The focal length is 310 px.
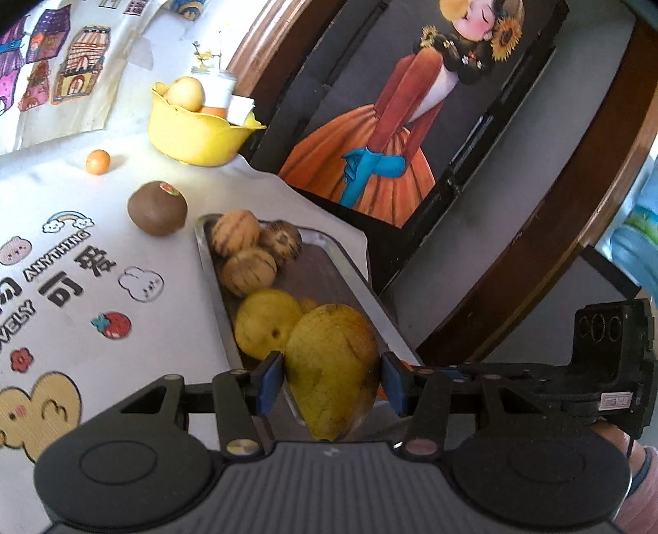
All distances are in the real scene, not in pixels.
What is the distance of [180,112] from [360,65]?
58.2 cm

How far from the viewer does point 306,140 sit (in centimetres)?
80.7

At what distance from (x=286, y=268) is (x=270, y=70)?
455 mm

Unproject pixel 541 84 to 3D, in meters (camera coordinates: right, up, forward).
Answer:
(1.115, 1.070, 1.061)

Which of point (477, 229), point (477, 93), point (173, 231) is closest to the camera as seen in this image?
point (173, 231)

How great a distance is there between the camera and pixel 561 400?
0.409 feet

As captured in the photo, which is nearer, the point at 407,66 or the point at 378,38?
the point at 378,38

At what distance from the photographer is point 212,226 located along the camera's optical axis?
0.326 meters

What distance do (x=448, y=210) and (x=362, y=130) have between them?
0.868 m

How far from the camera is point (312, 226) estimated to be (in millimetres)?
503

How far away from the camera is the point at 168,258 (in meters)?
0.260

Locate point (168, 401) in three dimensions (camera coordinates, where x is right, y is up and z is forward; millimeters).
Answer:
(-48, -34, 76)

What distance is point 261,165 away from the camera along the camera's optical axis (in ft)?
2.648

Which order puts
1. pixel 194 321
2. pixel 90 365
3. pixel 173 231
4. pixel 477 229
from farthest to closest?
pixel 477 229 > pixel 173 231 > pixel 194 321 > pixel 90 365

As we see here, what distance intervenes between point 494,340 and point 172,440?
868 mm

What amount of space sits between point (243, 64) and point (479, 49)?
33.30 inches

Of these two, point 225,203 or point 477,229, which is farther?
point 477,229

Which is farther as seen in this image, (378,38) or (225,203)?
(378,38)

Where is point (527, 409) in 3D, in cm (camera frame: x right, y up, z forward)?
(5.7, -3.6, 7.0)

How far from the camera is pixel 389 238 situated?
4.088ft

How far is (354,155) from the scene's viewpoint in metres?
0.901

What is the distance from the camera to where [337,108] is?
763 mm

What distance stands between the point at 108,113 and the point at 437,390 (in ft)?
1.729
